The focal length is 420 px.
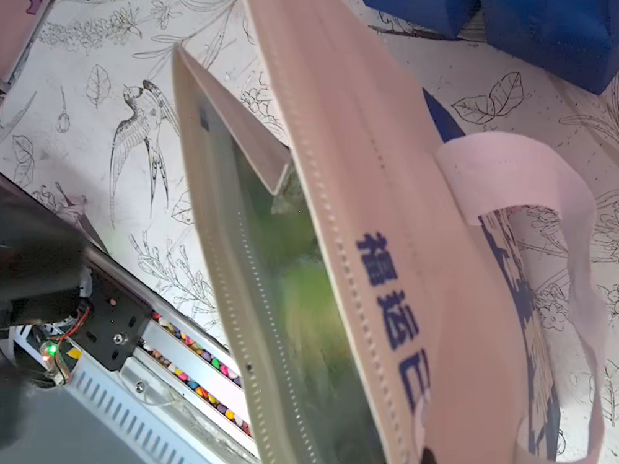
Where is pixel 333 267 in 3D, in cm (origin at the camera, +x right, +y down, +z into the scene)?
(0.5, 0.6, 7.1)

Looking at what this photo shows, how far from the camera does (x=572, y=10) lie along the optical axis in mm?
251

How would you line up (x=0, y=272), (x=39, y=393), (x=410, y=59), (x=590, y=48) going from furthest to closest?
(x=39, y=393)
(x=410, y=59)
(x=590, y=48)
(x=0, y=272)

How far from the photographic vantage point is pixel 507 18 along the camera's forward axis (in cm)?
30.9

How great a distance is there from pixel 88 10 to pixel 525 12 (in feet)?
1.691

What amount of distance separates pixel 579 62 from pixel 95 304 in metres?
0.513

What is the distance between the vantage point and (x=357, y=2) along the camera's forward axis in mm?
426

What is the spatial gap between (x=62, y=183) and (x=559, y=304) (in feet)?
1.807

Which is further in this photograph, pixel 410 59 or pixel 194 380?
pixel 194 380

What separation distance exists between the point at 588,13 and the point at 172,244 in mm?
426

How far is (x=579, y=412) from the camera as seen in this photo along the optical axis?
0.973 feet

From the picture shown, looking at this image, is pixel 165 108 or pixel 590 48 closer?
pixel 590 48

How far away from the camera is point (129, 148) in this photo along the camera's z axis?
0.526m

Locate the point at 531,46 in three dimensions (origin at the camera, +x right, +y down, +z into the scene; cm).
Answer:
(18.4, -14.5, 31.7)

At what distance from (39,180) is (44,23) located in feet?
0.616

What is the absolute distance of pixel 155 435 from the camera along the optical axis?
46.2 cm

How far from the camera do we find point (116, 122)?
1.767 feet

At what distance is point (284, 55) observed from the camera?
80mm

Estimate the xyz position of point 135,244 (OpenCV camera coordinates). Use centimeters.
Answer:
(-17.7, 1.3, 50.5)

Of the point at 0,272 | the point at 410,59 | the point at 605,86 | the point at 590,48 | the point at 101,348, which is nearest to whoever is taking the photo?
the point at 0,272

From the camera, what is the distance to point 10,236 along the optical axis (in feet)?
0.370

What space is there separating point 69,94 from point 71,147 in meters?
0.062
